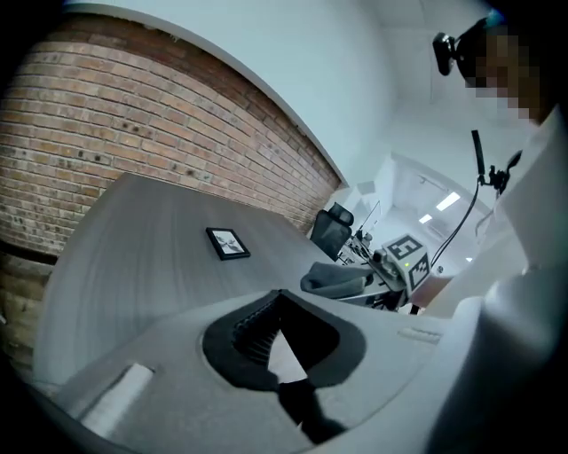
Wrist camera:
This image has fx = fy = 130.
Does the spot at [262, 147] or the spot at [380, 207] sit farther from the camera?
The spot at [380, 207].
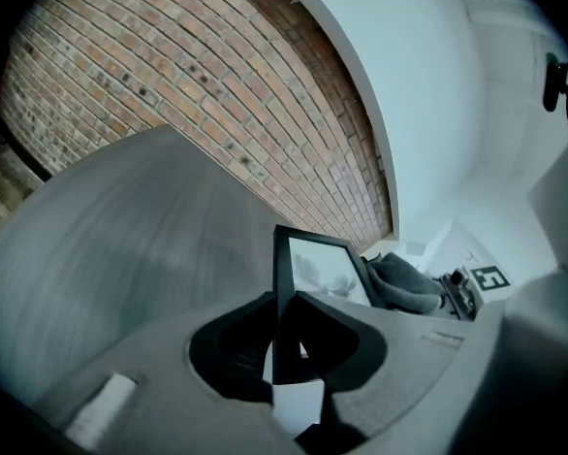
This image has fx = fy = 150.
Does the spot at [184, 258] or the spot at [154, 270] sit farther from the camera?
The spot at [184, 258].
